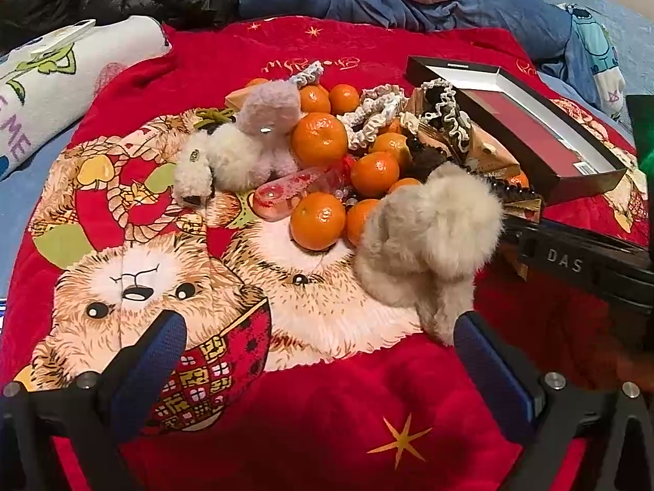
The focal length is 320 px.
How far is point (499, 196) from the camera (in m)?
0.226
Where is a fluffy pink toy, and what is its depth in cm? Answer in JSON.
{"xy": [271, 112], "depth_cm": 19.7}
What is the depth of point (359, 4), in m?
0.644
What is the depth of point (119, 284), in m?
0.167
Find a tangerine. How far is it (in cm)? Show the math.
Position in the image: (317, 220)
Edges: (299, 245), (336, 197)
Span in the image = √((336 − 299)² + (245 − 197)²) = 61 px
True span ≈ 3.9 cm
Distance from the camera = focal length × true span ÷ span in the image = 320 × 3.9 ÷ 61 = 20.5 cm
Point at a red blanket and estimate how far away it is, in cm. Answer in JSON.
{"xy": [380, 437], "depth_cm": 12.2}
